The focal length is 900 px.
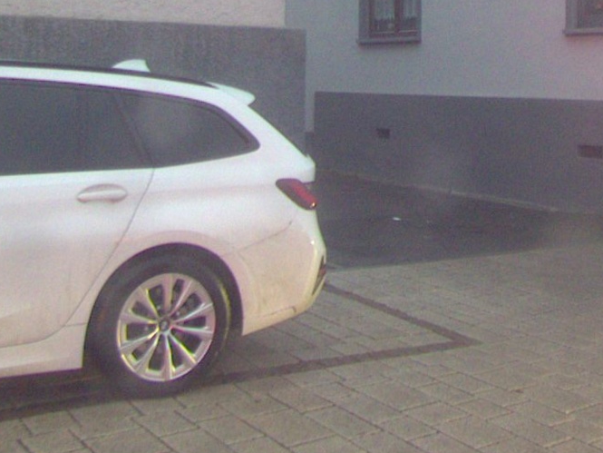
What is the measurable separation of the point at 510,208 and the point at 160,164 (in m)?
7.43

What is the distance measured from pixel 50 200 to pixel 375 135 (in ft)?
38.2

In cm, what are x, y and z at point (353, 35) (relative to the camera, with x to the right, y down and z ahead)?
(91, -322, 1559)

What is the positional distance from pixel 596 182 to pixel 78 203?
8.97m

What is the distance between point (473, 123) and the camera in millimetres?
13138

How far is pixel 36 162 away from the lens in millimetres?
3808

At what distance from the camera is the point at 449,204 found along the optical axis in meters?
11.3

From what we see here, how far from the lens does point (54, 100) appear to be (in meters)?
3.92

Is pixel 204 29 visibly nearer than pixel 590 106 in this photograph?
Yes

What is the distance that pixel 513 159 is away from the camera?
12.6 meters

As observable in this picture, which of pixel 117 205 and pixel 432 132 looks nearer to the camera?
pixel 117 205

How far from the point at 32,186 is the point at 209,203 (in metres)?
0.80

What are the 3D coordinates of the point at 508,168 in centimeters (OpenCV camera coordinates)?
(293, -79, 1269)

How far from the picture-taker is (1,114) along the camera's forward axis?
381 centimetres

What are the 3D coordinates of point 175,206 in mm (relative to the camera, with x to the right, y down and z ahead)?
(-564, -90, 4080)

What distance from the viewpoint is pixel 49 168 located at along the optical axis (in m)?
3.83

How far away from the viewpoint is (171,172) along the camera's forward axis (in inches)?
163

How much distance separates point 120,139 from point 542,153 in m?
9.16

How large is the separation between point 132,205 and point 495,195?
9.51 m

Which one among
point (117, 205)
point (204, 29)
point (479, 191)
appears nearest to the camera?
point (117, 205)

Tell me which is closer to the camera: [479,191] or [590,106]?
[590,106]

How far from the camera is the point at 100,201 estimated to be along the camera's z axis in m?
3.93

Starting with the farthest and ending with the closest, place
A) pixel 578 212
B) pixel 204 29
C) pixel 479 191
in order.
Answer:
pixel 479 191, pixel 578 212, pixel 204 29
